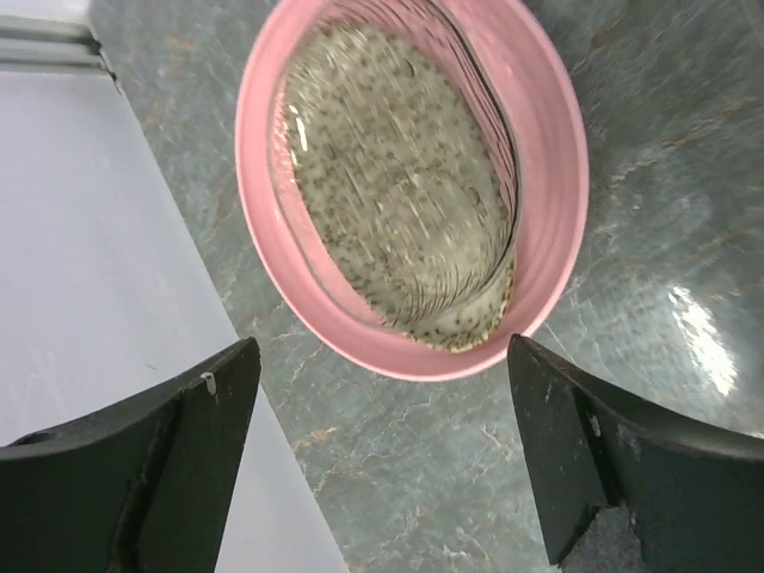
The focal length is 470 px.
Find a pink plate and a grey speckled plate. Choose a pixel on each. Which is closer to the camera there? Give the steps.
Pink plate: pixel (561, 179), depth ≈ 18.2 cm
Grey speckled plate: pixel (394, 179), depth ≈ 23.6 cm
Comparison: 18.2 < 23.6
Closer: pink plate
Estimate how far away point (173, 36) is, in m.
0.317
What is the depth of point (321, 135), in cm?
25.2
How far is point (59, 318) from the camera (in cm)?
35.9
